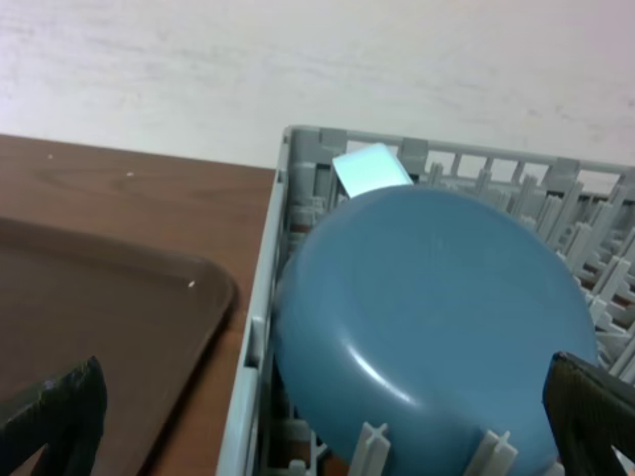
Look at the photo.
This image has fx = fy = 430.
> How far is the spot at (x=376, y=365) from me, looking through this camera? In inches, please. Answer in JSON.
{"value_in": 7.5}
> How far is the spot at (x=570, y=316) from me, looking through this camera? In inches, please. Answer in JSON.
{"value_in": 9.2}
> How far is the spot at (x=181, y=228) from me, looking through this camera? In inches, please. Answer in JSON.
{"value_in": 17.9}
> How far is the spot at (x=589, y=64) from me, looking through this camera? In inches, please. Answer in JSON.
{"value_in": 20.8}
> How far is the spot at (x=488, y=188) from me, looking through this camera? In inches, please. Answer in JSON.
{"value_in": 19.9}
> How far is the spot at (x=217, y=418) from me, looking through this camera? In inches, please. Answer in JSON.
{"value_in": 10.6}
